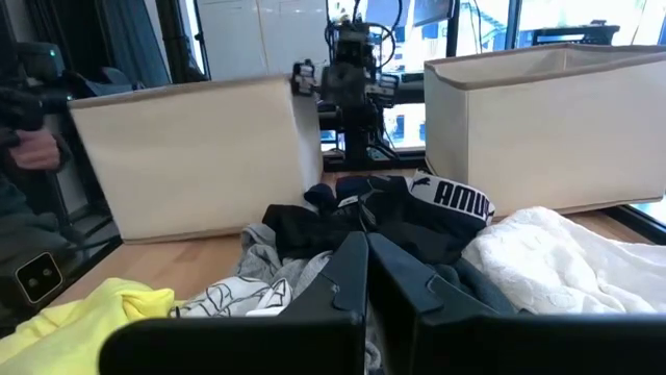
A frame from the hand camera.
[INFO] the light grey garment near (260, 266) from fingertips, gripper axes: Left: 3.6 in, down: 5.5 in and forward: 7.9 in.
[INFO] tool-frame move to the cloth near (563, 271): Right: 7.5 in, down: 4.7 in and forward: 6.3 in.
